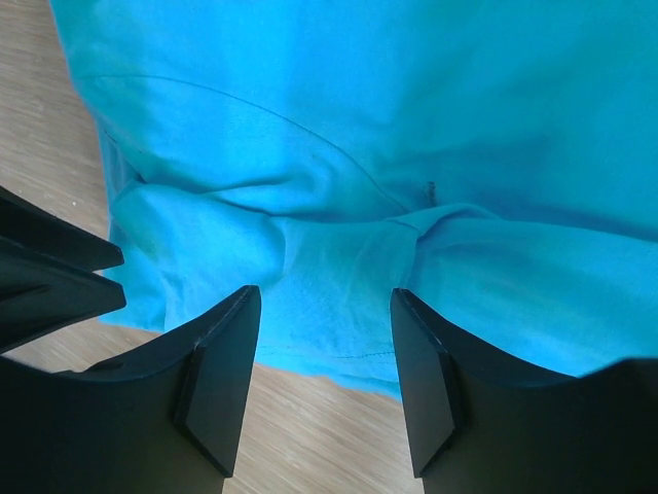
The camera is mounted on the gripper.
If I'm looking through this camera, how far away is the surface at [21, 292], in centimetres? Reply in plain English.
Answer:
Along the camera's viewing axis, the surface at [21, 292] is 18.4cm out.
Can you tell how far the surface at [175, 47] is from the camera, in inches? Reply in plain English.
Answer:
The distance between the lens and the surface at [175, 47] is 7.8in.
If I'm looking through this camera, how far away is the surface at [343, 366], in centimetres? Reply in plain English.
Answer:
The surface at [343, 366] is at a depth of 19.5cm.
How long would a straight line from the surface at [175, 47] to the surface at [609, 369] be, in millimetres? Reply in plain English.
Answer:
The 3D distance between the surface at [175, 47] and the surface at [609, 369] comes to 219mm.
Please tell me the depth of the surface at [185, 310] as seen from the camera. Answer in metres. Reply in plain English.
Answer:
The distance between the lens and the surface at [185, 310] is 0.244m.
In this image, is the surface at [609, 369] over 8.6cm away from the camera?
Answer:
No
